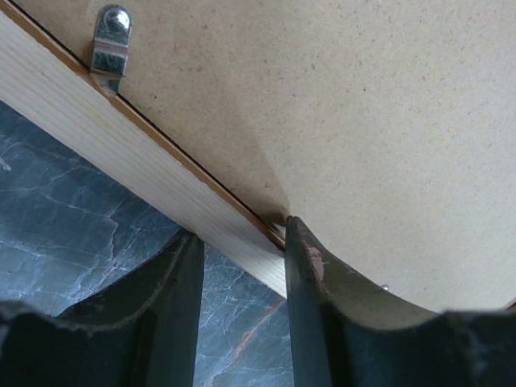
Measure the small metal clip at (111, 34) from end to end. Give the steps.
Physical size ~ 1.9 cm
Edges: (105, 84), (116, 5)
Size in the image = sqrt((116 - 105)**2 + (84 - 5)**2) = 80 px
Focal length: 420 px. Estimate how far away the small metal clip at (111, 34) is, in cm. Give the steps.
Depth = focal length * physical size / size in the image = 420 * 1.9 / 80 = 10.0 cm
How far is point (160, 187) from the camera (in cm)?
11.8
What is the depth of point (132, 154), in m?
0.109
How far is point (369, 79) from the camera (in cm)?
13.2
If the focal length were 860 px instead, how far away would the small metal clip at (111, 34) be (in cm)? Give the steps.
Depth = focal length * physical size / size in the image = 860 * 1.9 / 80 = 20.4 cm
